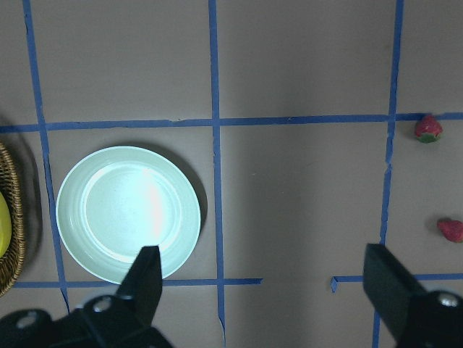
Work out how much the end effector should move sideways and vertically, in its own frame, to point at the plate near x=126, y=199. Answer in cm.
Left 17.5 centimetres, down 6.4 centimetres

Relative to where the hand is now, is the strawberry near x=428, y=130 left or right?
Right

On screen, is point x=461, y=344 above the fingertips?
No

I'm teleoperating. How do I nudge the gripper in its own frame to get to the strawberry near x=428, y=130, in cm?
Right 22.7 centimetres, up 3.5 centimetres, forward 29.2 centimetres

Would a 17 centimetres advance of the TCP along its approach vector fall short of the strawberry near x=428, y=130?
Yes

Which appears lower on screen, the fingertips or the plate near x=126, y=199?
The fingertips

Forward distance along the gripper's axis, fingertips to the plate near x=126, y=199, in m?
~0.306 metres

